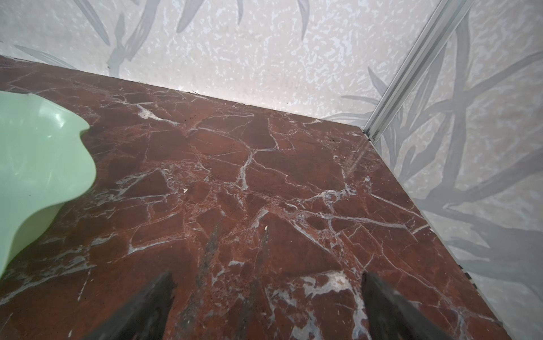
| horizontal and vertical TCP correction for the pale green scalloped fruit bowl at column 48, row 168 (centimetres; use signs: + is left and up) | [19.7, 1.1] |
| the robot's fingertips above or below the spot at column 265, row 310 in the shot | above |
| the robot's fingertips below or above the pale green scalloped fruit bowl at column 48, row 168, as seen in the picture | below |
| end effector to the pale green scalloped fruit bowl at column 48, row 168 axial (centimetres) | 9.8 |
